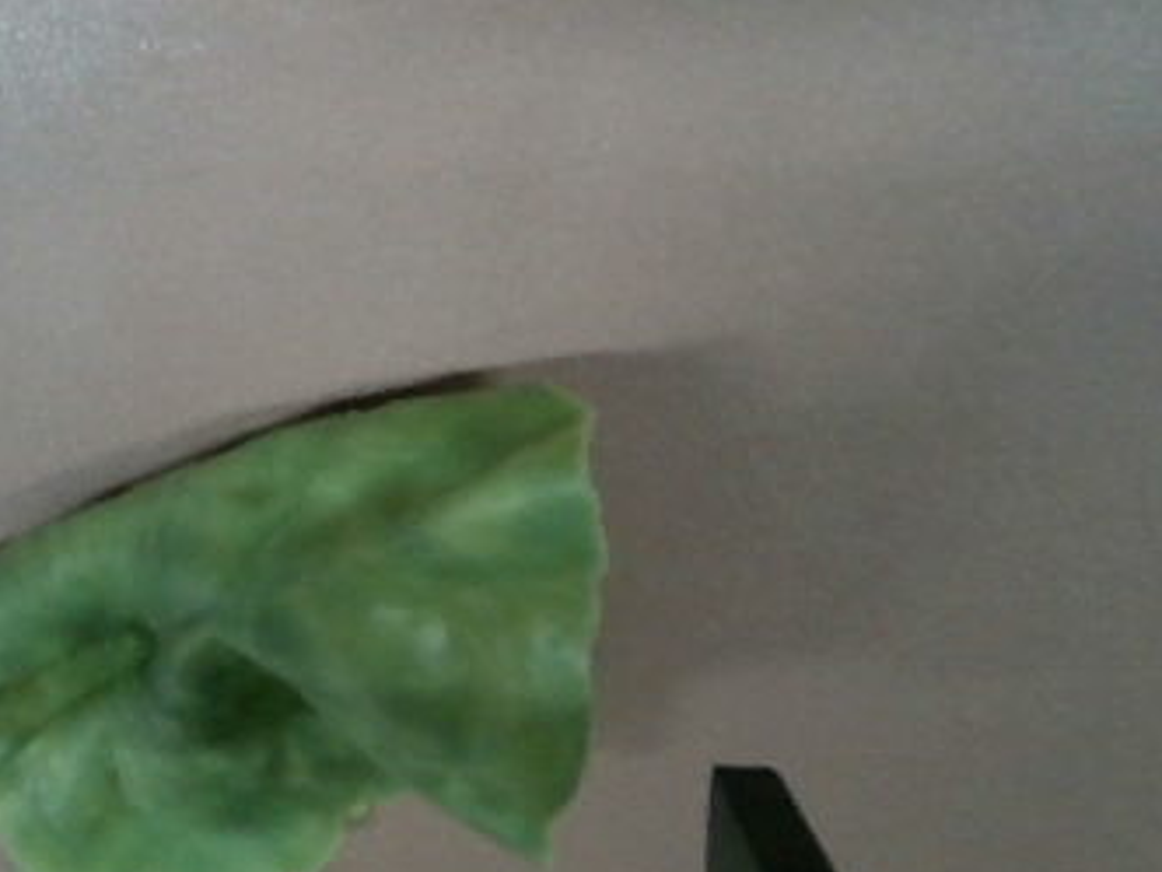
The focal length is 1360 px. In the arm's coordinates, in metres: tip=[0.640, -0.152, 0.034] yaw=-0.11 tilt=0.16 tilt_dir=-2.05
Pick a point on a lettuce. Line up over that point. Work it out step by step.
Lettuce: at (264, 695)
Going straight down, the gripper lands at: (331, 722)
Gap right in the image ≈ -0.009 m
Gap up in the image ≈ 0.005 m
Image right, in the arm's axes = (cos(yaw), sin(yaw)) = (cos(-0.11), sin(-0.11)) = (0.994, -0.110)
Image up, in the arm's axes = (-sin(yaw), cos(yaw)) = (0.110, 0.994)
Move = gap right × image right + gap up × image up = -0.009 × (0.994, -0.110) + 0.005 × (0.110, 0.994) = (-0.008, 0.006) m
Goal = tip + move = (0.640, -0.152) + (-0.008, 0.006) = (0.632, -0.146) m
Length of the move = √((-0.008)² + 0.006²) = 0.010 m
Lined up before the move (within 0.02 m)? 0.010 < 0.02, so yes
